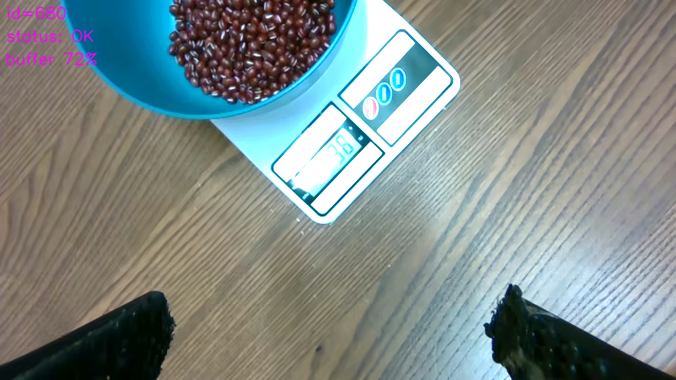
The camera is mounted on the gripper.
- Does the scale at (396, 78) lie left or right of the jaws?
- Right.
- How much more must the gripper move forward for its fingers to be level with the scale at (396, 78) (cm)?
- Around 19.0 centimeters.
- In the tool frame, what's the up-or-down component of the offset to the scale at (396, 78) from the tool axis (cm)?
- 3.6 centimeters up.
